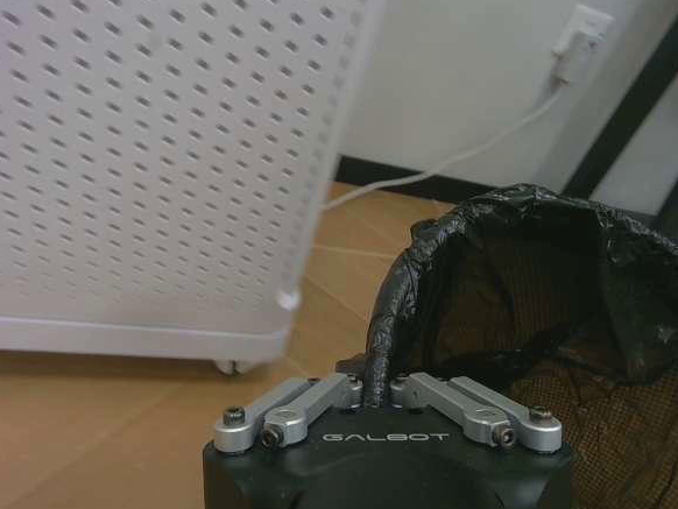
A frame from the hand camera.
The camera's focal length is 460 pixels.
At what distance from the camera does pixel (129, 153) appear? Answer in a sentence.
Pixel (129, 153) has a depth from the camera of 320 millimetres.
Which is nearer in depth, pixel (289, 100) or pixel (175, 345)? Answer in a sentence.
Between pixel (175, 345) and pixel (289, 100), the nearer to the camera turns out to be pixel (289, 100).
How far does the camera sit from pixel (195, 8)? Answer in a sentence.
Pixel (195, 8) has a depth from the camera of 271 millimetres.
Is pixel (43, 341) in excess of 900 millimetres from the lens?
No.
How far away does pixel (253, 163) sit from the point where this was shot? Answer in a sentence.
The image puts pixel (253, 163) at a depth of 340 millimetres.
